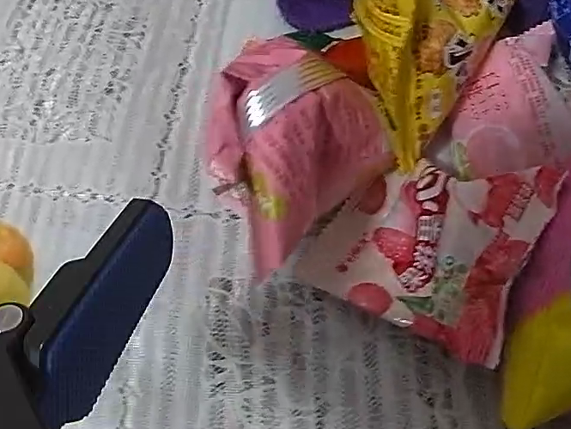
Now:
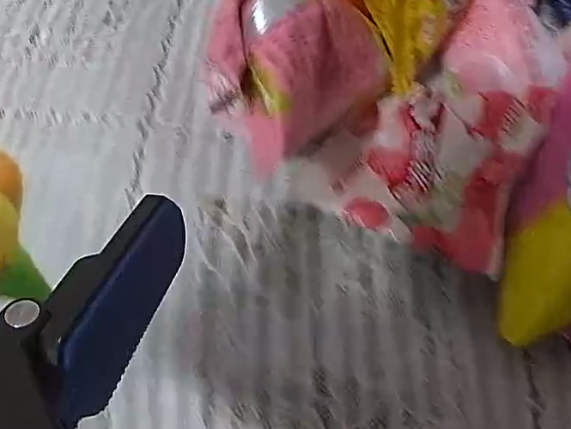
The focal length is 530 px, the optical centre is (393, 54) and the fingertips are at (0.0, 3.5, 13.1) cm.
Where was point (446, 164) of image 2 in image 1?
[449, 254]
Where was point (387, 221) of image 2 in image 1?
[391, 306]
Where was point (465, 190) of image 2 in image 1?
[468, 281]
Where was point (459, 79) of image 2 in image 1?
[468, 153]
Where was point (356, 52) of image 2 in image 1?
[357, 136]
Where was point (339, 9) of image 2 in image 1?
[339, 93]
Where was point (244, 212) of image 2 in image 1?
[250, 292]
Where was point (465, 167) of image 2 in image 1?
[469, 258]
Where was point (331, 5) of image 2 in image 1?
[330, 92]
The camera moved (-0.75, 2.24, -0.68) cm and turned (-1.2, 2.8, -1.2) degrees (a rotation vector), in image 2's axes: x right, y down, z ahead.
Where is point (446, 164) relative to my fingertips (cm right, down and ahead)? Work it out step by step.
In image 1: (449, 254)
Lens distortion: too large to triangulate
Depth ≈ 15.1 cm
Right of the camera = (x - centre x) * depth / focal length = (446 - 393) * 15.1 / 530 = 1.5 cm
Down from the camera = (y - centre y) * depth / focal length = (164 - 54) * 15.1 / 530 = 3.1 cm
Offset = (right, down, depth) - fingertips = (1.5, 3.1, 15.1) - (0.0, 3.5, 13.1) = (1.5, -0.4, 2.0) cm
Between the fingers? no
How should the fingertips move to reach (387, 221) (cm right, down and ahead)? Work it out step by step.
In image 1: (391, 306)
Lens distortion: too large to triangulate
Depth ≈ 15.5 cm
Right of the camera = (x - centre x) * depth / focal length = (387 - 393) * 15.5 / 530 = -0.2 cm
Down from the camera = (y - centre y) * depth / focal length = (221 - 54) * 15.5 / 530 = 4.9 cm
Offset = (right, down, depth) - fingertips = (-0.2, 4.9, 15.5) - (0.0, 3.5, 13.1) = (-0.2, 1.4, 2.4) cm
Between the fingers? no
